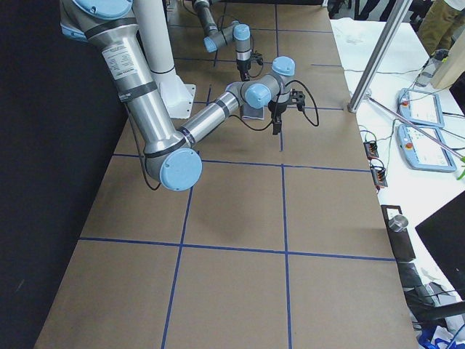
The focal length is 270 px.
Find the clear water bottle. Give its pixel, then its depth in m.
(425, 79), 1.618 m
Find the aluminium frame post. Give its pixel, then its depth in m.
(382, 47), 1.129 m
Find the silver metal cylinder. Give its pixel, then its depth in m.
(398, 223), 1.088 m
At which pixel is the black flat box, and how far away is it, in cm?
(400, 243), 106.5 cm
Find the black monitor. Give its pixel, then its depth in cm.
(443, 232), 88.1 cm
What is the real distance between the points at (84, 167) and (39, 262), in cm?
42.2
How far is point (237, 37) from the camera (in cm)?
129.4
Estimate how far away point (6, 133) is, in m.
0.758
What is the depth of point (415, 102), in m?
1.797
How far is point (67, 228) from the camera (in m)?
1.126
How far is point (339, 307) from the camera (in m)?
0.902
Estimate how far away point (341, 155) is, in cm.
127.3
